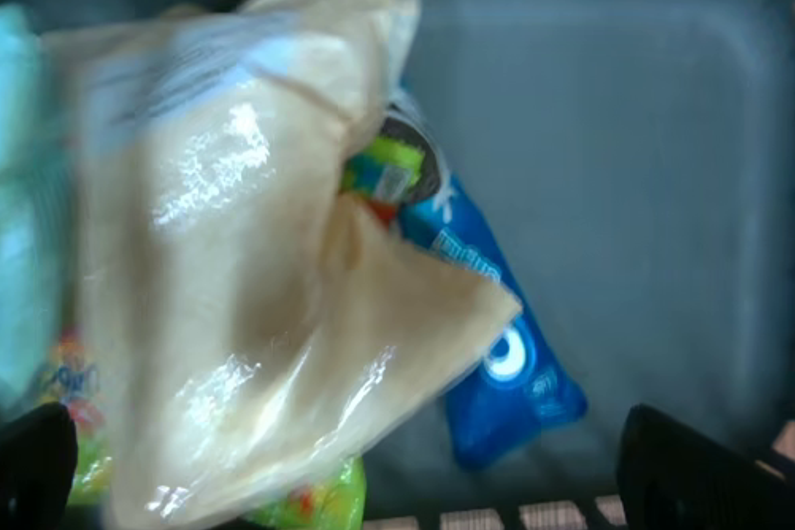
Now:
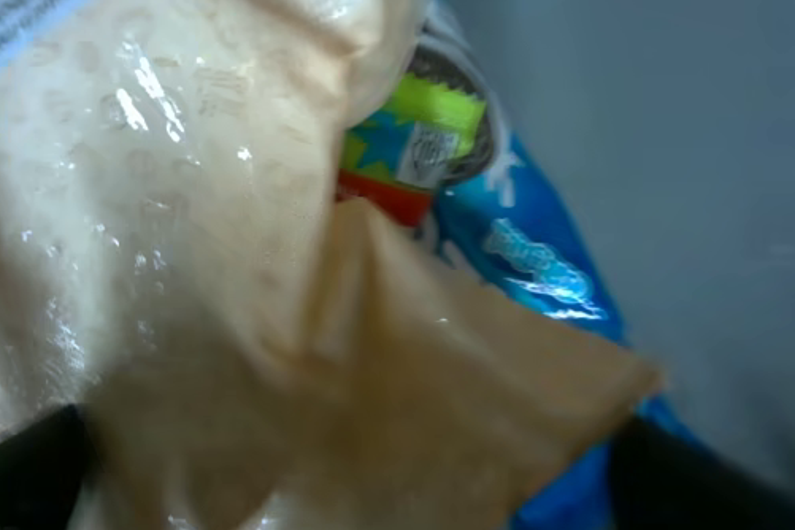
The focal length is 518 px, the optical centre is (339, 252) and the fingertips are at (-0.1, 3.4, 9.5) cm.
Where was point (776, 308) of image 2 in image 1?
[643, 308]
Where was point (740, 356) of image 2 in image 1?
[621, 343]
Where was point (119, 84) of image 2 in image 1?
[234, 133]
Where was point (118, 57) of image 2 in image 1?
[235, 120]
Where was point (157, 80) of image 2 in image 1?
[255, 131]
